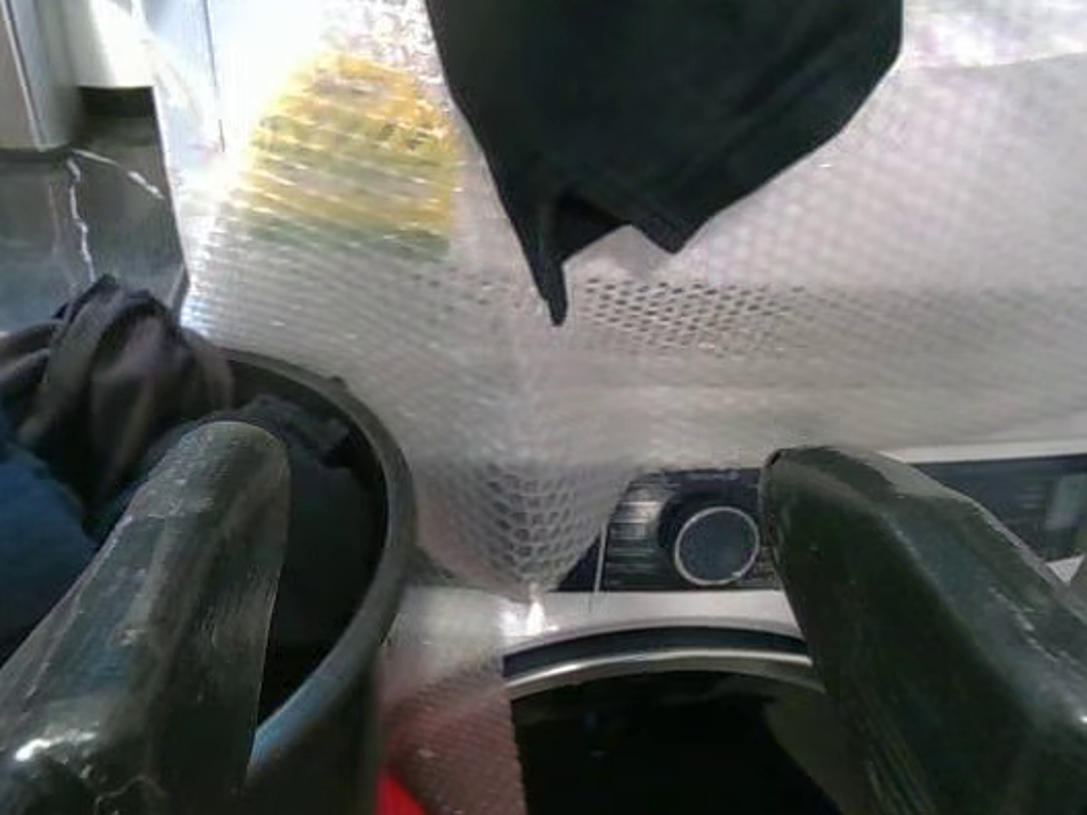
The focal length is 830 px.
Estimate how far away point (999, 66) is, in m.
0.285
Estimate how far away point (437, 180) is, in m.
0.294
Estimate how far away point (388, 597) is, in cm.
24.8
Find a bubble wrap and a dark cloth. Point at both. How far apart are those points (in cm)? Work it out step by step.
Bubble wrap: at (900, 291), depth ~ 33.8 cm
Dark cloth: at (653, 48), depth ~ 25.3 cm
Offset in the image plane ~ 13.8 cm
Depth offset = 33.8 - 25.3 = 8.5 cm
Straight-line distance = sqrt(offset in the image plane**2 + depth offset**2) = sqrt(13.8**2 + 8.5**2) = 16.2 cm
